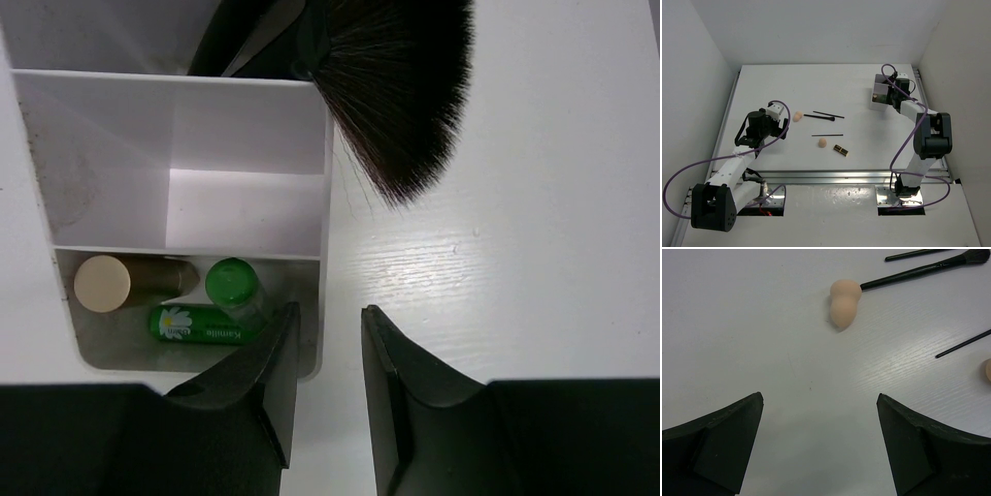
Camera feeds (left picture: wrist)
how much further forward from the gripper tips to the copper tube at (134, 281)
7 millimetres
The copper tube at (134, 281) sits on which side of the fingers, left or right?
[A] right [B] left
B
